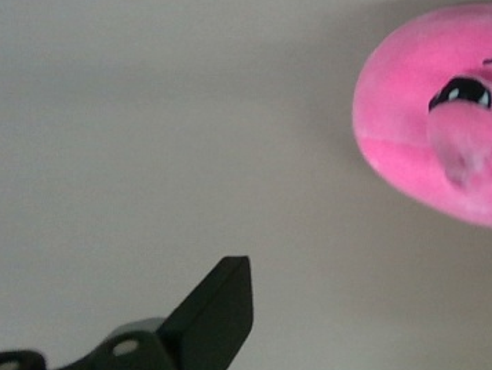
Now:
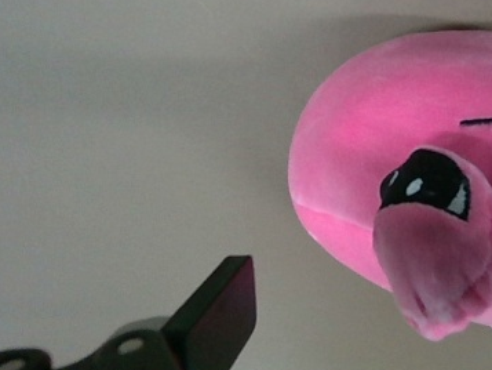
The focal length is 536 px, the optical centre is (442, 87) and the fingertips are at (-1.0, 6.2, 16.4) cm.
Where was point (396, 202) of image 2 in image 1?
[441, 102]
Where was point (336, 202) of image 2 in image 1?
[394, 129]
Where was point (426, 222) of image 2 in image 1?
[463, 110]
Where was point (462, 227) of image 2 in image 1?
[487, 111]
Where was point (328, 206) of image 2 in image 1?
[387, 133]
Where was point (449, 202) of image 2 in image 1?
[478, 99]
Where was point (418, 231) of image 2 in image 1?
[458, 115]
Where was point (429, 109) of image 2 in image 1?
[460, 54]
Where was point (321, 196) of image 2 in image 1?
[382, 127]
